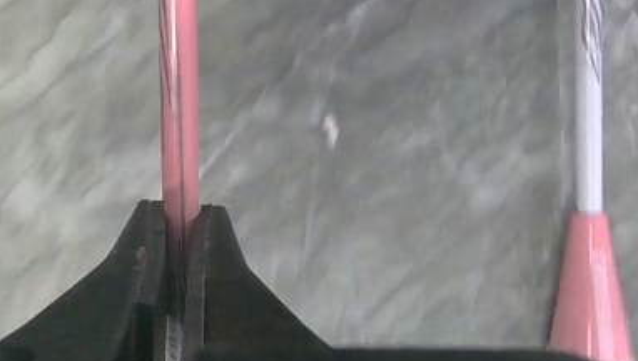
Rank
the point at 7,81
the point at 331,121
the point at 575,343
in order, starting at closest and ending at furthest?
the point at 7,81, the point at 331,121, the point at 575,343

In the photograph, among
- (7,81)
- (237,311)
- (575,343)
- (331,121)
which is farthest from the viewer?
(575,343)

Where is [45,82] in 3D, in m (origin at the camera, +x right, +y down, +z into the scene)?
(-0.074, -0.026, 0.187)

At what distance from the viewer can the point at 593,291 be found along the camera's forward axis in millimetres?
224

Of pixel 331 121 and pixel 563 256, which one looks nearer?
pixel 331 121

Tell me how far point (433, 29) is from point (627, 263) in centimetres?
10.0

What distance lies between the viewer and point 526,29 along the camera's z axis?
216 millimetres

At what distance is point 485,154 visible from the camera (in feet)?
0.73

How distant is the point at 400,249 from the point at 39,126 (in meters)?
0.11

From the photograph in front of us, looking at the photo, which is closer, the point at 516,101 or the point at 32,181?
the point at 32,181

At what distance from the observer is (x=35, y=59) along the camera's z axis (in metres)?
0.18

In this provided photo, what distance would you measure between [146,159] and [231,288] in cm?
11.1

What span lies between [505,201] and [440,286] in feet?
0.11

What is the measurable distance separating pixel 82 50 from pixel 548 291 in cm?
16.0

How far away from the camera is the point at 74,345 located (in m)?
0.07

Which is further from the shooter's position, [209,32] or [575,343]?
[575,343]

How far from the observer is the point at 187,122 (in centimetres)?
13.2

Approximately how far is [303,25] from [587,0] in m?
0.08

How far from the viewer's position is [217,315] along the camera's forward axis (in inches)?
3.42

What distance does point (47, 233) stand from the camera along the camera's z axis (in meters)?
0.20

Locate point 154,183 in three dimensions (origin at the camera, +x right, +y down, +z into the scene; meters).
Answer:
(-0.047, 0.001, 0.202)

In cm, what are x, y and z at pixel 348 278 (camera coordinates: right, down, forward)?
(0.8, 2.9, 22.4)

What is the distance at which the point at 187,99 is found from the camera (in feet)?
0.43
